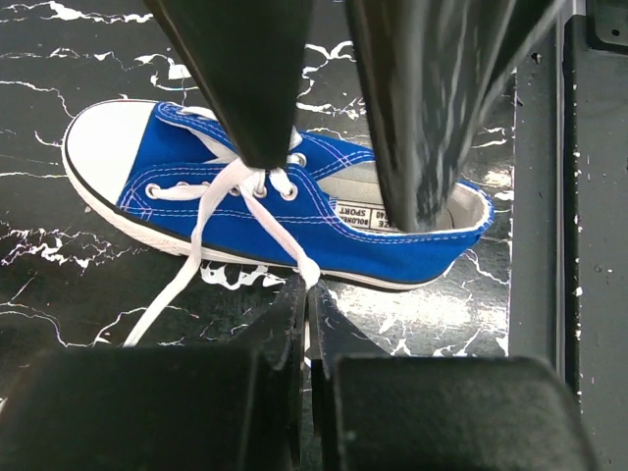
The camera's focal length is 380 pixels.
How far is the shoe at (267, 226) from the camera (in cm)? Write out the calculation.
True size ≈ 22.9 cm
Endpoints: (71, 181), (447, 268)
Size in the image = √((447 - 71)² + (268 - 181)²) = 386 px
Distance = focal length × true size / size in the image = 380 × 22.9 / 386 = 22.5 cm
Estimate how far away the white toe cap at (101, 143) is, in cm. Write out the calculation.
True size ≈ 5.5 cm
Endpoints: (87, 184), (117, 101)
Size in the image = √((117 - 87)² + (184 - 101)²) = 88 px
Distance = focal length × true size / size in the image = 380 × 5.5 / 88 = 23.8 cm
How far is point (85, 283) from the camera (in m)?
0.247
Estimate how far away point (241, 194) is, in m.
0.211
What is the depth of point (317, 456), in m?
0.076
